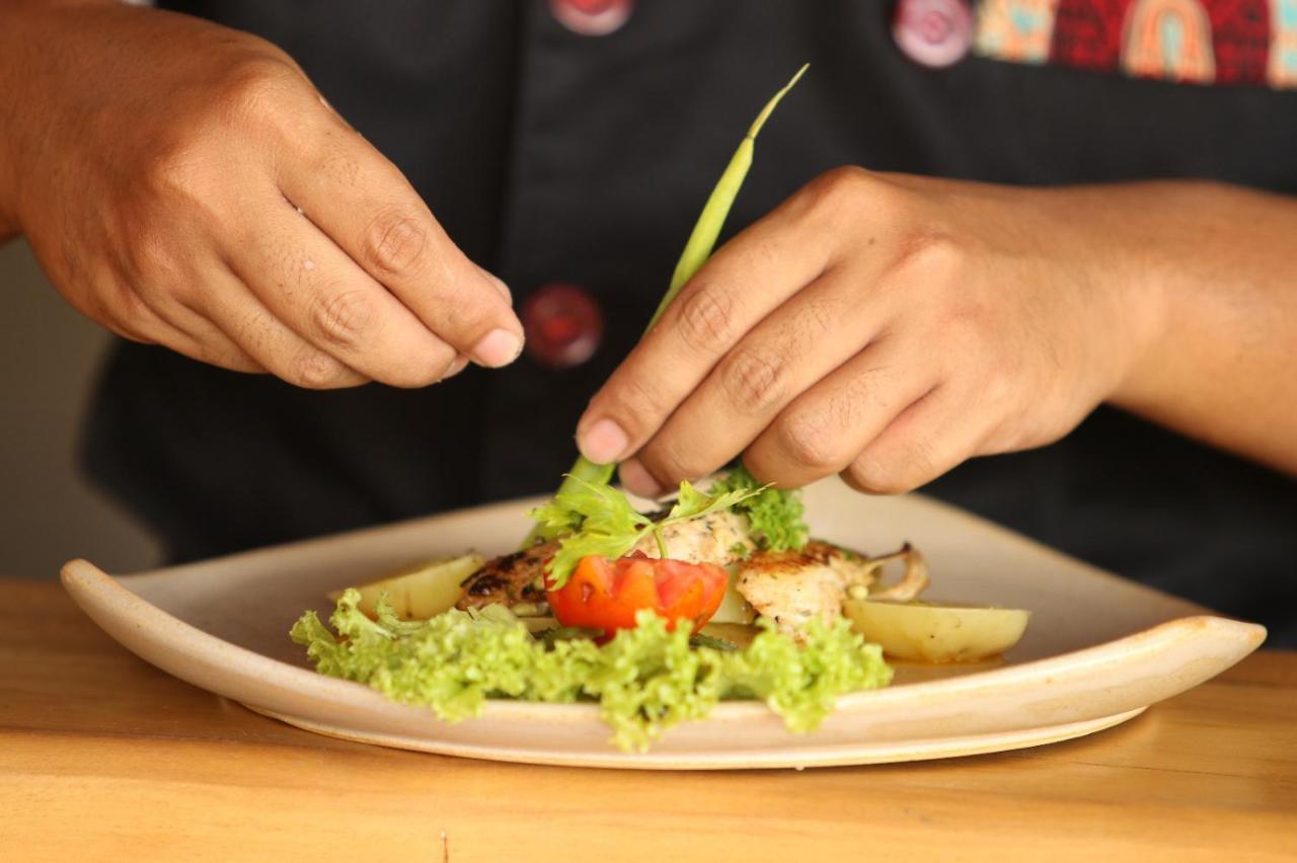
longest extent of the sliced potato wedge near (936, 629) = 0.049m
foreground pick, the white ceramic plate vs the sliced potato wedge near (936, 629) = the white ceramic plate
physical length of the green garnish near (588, 672) = 0.133m
farther object (the green bean pod | the green garnish near (588, 672)) = the green bean pod
the white ceramic plate length estimate = 0.277m
the grilled chicken slice near (679, 538) observed depth = 0.588m
